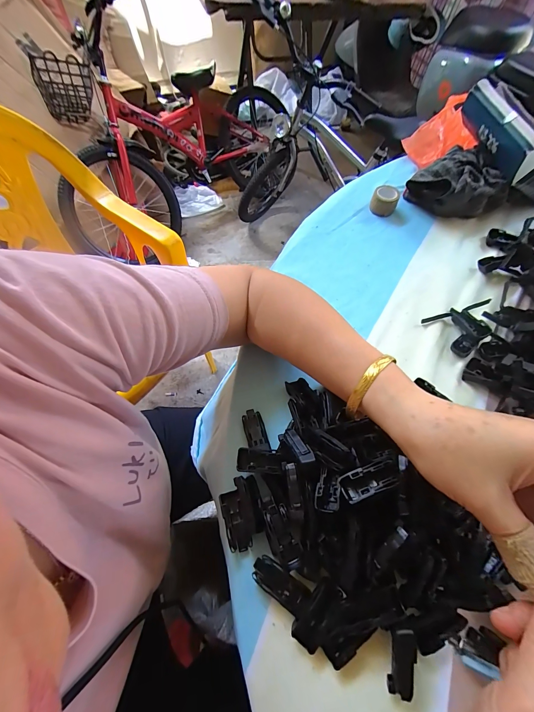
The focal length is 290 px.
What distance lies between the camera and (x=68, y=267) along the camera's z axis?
0.597 feet

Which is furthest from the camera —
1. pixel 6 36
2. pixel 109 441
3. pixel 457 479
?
pixel 6 36

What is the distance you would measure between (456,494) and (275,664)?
0.195 m

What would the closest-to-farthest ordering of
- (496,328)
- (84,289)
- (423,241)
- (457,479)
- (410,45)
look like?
(457,479) → (84,289) → (496,328) → (423,241) → (410,45)

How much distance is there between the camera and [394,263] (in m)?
0.411

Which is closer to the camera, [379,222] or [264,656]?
[264,656]

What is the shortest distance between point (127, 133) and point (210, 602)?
179.5 cm

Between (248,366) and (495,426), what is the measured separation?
9.11 inches

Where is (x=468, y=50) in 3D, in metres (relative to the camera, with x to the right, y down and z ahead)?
(0.993, -1.502, 1.496)

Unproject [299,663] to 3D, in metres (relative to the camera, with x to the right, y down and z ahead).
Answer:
(0.024, 0.234, 0.215)

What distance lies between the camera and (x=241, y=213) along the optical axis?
5.369ft

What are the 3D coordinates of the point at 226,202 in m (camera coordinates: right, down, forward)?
(-0.258, -0.961, 1.864)

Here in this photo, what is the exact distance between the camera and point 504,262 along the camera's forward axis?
384mm

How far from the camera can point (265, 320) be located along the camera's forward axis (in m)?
0.271

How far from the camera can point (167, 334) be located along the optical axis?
0.735ft

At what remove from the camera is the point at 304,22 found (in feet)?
4.431

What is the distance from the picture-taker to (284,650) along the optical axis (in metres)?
0.219

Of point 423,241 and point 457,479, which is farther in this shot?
point 423,241

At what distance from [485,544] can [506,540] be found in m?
0.134

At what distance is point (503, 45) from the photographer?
139.6 cm

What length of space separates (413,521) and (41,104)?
1968 mm

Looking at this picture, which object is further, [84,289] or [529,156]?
[529,156]

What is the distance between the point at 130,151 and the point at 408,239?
1.437m
